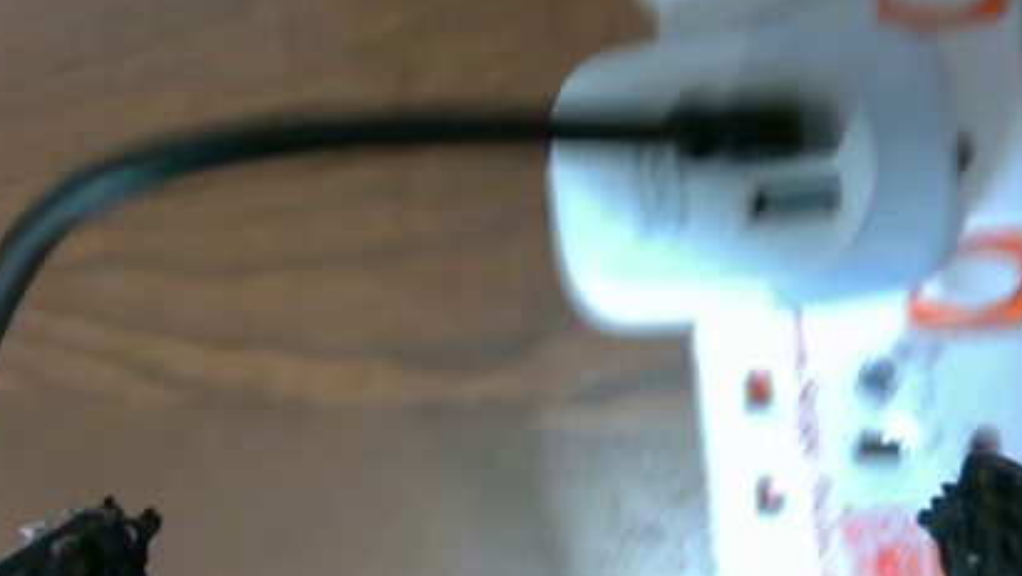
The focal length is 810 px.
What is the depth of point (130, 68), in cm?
29.4
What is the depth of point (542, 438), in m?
0.222
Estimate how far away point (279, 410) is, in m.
0.273
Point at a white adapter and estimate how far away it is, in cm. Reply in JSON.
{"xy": [688, 234], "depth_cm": 13.7}
